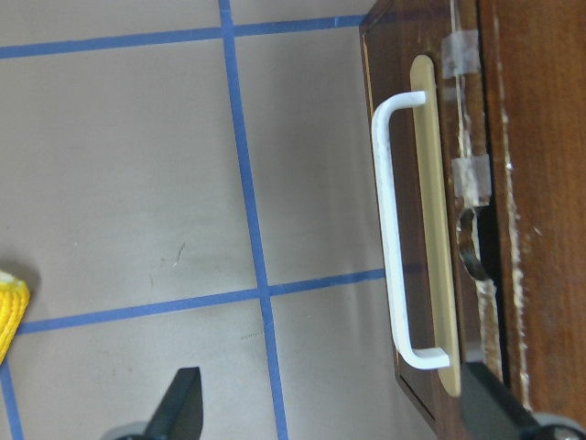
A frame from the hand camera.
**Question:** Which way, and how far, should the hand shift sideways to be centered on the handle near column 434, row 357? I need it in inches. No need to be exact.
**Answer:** right: 3

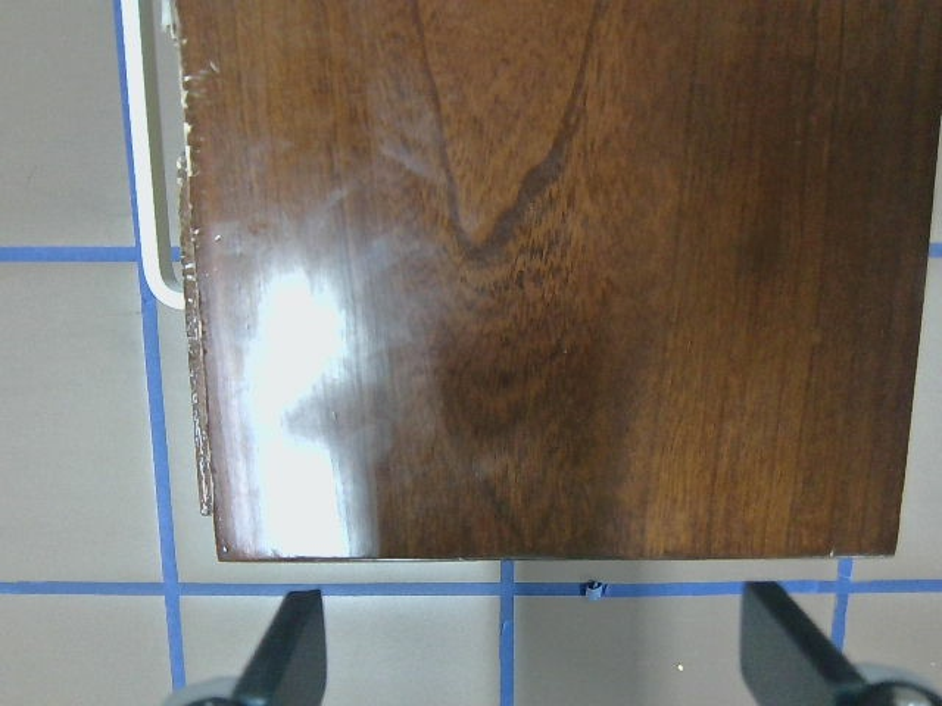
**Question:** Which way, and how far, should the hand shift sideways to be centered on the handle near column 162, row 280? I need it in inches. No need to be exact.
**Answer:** left: 6

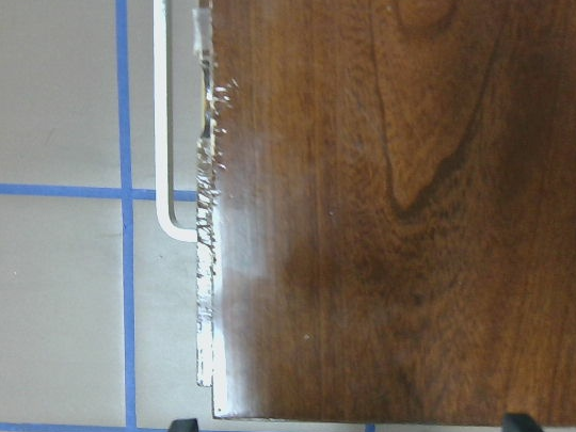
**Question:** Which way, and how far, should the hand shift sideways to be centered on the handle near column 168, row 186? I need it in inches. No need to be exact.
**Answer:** left: 4

